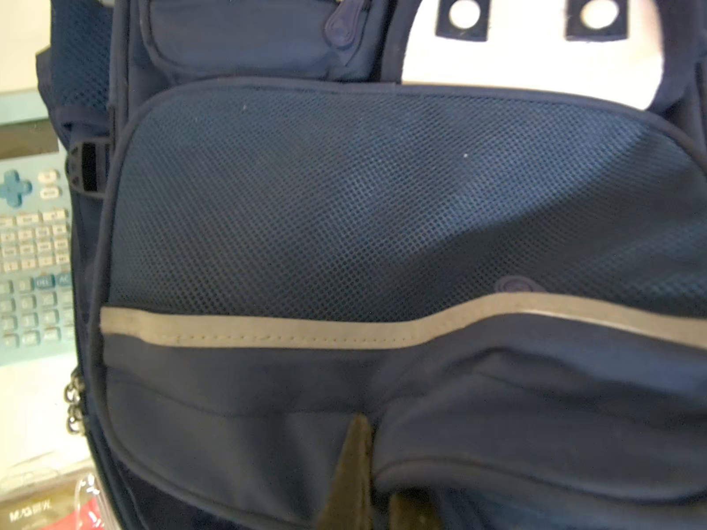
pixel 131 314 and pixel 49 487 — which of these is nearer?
pixel 131 314

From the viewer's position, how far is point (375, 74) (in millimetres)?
125

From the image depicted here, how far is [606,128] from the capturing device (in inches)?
3.69

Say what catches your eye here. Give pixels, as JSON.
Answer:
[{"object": "calculator", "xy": [11, 229]}]

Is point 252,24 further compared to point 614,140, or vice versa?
point 252,24

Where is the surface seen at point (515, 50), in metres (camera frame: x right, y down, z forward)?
(0.060, -0.075, 0.105)

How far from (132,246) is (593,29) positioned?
0.618 ft

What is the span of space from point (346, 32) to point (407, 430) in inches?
5.37

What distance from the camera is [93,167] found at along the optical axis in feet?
0.558

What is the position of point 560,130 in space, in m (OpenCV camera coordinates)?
(0.072, -0.044, 0.096)

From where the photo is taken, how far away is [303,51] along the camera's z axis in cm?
12.5

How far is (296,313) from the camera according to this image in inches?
4.52

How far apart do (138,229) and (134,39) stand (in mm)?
81

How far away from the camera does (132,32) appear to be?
0.439ft

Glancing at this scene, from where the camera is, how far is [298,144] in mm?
117

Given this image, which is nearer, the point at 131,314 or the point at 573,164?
the point at 573,164

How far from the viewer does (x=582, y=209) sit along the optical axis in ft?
0.289
